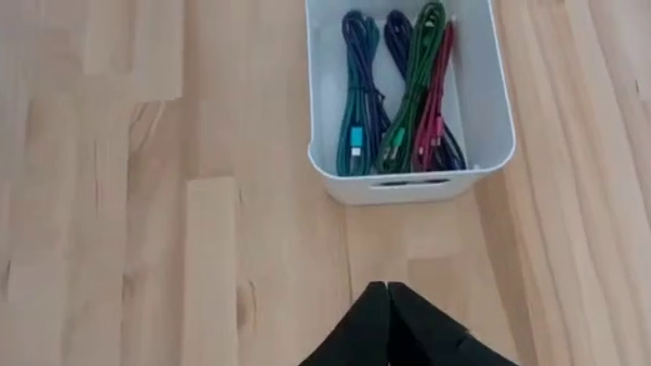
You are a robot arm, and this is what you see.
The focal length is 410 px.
Which way is the white tray at (407,187) from the fingertips, left or right, and how far, in cm? Roughly is fine. Just the number. Positive means left. -3
Moving forward 30 centimeters along where it's aimed, does the hand stay short of the white tray at (407,187)? no
